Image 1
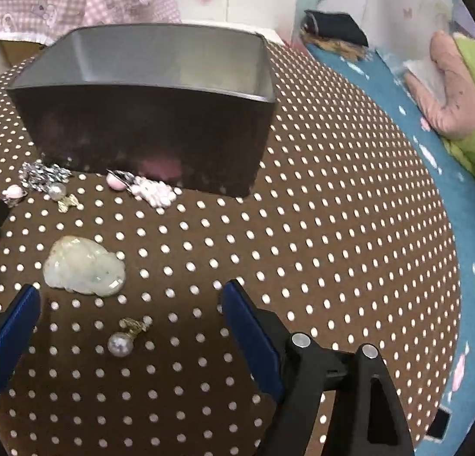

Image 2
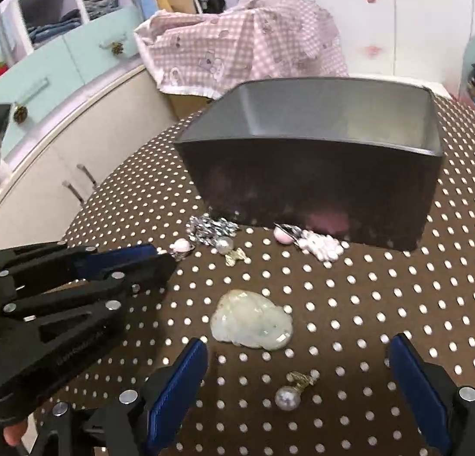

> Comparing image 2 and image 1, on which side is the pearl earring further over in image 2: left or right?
Right.
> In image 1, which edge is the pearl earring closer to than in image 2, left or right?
Left.
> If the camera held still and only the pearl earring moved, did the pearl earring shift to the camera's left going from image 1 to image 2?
No.
